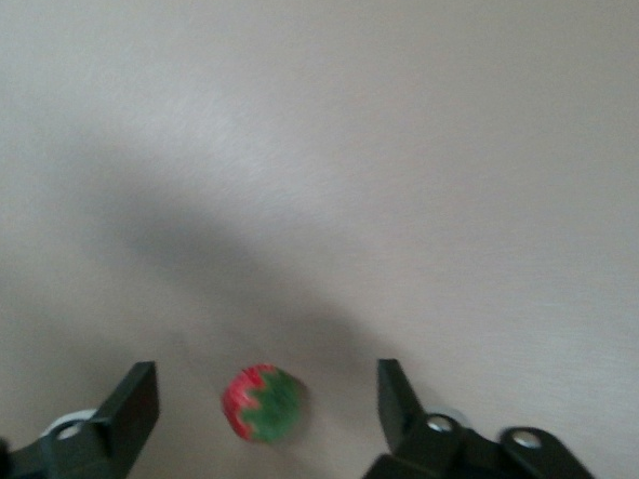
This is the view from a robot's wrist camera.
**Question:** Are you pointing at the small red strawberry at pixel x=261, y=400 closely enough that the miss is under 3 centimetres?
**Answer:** yes

